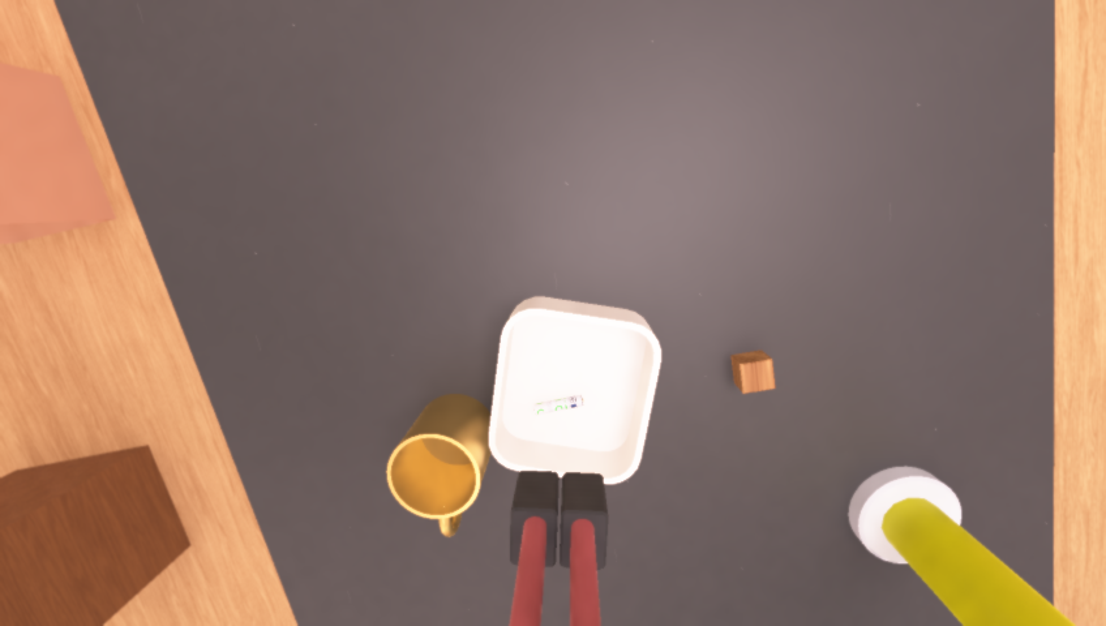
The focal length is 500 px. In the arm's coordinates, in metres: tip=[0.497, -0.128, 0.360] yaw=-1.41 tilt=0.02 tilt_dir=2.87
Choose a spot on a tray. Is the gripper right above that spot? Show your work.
Tray: pixel (573, 371)
Going straight down, the gripper lands at: (571, 275)
Gap right in the image ≈ 0.005 m
Gap up in the image ≈ -0.086 m
Image right, in the arm's axes = (cos(yaw), sin(yaw)) = (cos(-1.41), sin(-1.41)) = (0.160, -0.987)
Image up, in the arm's axes = (-sin(yaw), cos(yaw)) = (0.987, 0.160)
Move = gap right × image right + gap up × image up = 0.005 × (0.160, -0.987) + (-0.086) × (0.987, 0.160) = (-0.084, -0.019) m
New position = tip + move = (0.497, -0.128) + (-0.084, -0.019) = (0.413, -0.147) m
Length of the move = √((-0.084)² + (-0.019)²) = 0.086 m
Lined up (within 0.02 m)? 0.086 ≥ 0.02, so no
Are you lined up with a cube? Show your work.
Cube: pixel (753, 372)
Going straight down, the gripper lands at: (571, 275)
Gap right in the image ≈ 0.156 m
Gap up in the image ≈ -0.072 m
Image right, in the arm's axes = (cos(yaw), sin(yaw)) = (cos(-1.41), sin(-1.41)) = (0.160, -0.987)
Image up, in the arm's axes = (-sin(yaw), cos(yaw)) = (0.987, 0.160)
Move = gap right × image right + gap up × image up = 0.156 × (0.160, -0.987) + (-0.072) × (0.987, 0.160) = (-0.046, -0.165) m
New position = tip + move = (0.497, -0.128) + (-0.046, -0.165) = (0.451, -0.293) m
Length of the move = √((-0.046)² + (-0.165)²) = 0.171 m
Lined up (within 0.02 m)? 0.171 ≥ 0.02, so no
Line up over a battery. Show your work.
Battery: pixel (558, 404)
Going straight down, the gripper lands at: (571, 275)
Gap right in the image ≈ -0.007 m
Gap up in the image ≈ -0.115 m
Image right, in the arm's axes = (cos(yaw), sin(yaw)) = (cos(-1.41), sin(-1.41)) = (0.160, -0.987)
Image up, in the arm's axes = (-sin(yaw), cos(yaw)) = (0.987, 0.160)
Move = gap right × image right + gap up × image up = -0.007 × (0.160, -0.987) + (-0.115) × (0.987, 0.160) = (-0.115, -0.011) m
New position = tip + move = (0.497, -0.128) + (-0.115, -0.011) = (0.382, -0.139) m
Length of the move = √((-0.115)² + (-0.011)²) = 0.116 m
Already lined up (within 0.02 m)? 0.116 ≥ 0.02, so no
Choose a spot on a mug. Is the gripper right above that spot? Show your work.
Mug: pixel (441, 464)
Going straight down, the gripper lands at: (571, 275)
Gap right in the image ≈ -0.115 m
Gap up in the image ≈ -0.183 m
Image right, in the arm's axes = (cos(yaw), sin(yaw)) = (cos(-1.41), sin(-1.41)) = (0.160, -0.987)
Image up, in the arm's axes = (-sin(yaw), cos(yaw)) = (0.987, 0.160)
Move = gap right × image right + gap up × image up = -0.115 × (0.160, -0.987) + (-0.183) × (0.987, 0.160) = (-0.199, 0.084) m
New position = tip + move = (0.497, -0.128) + (-0.199, 0.084) = (0.298, -0.044) m
Length of the move = √((-0.199)² + 0.084²) = 0.216 m
Lined up (within 0.02 m)? 0.216 ≥ 0.02, so no
